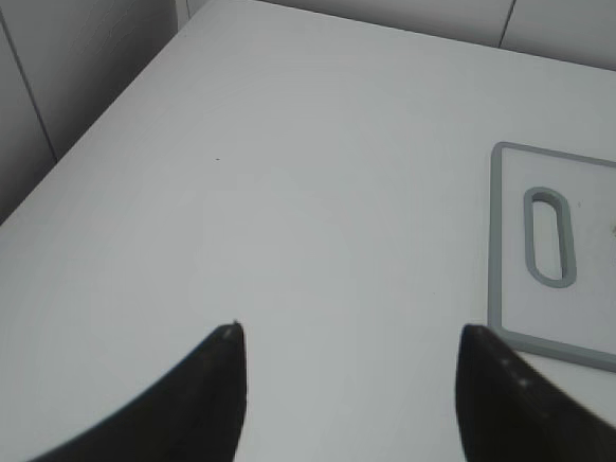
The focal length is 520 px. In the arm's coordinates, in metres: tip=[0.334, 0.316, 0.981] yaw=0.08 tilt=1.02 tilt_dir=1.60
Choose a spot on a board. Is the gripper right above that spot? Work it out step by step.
Board: at (495, 243)
Where the gripper would land: below the picture
Offset right in the picture: about 0.150 m
Offset up in the picture: about 0.215 m
Picture right, in the arm's axes = (cos(yaw), sin(yaw)) = (cos(0.08), sin(0.08)) = (0.997, 0.080)
Picture up, in the arm's axes = (-sin(yaw), cos(yaw)) = (-0.080, 0.997)
Move = offset right * picture right + offset up * picture up = 0.150 * (0.997, 0.080) + 0.215 * (-0.080, 0.997) = (0.132, 0.226) m
New position = tip + move = (0.334, 0.316) + (0.132, 0.226) = (0.466, 0.542) m
Length of the move = sqrt(0.132^2 + 0.226^2) = 0.262 m
Lined up (within 0.02 m)? 0.262 >= 0.02, so no
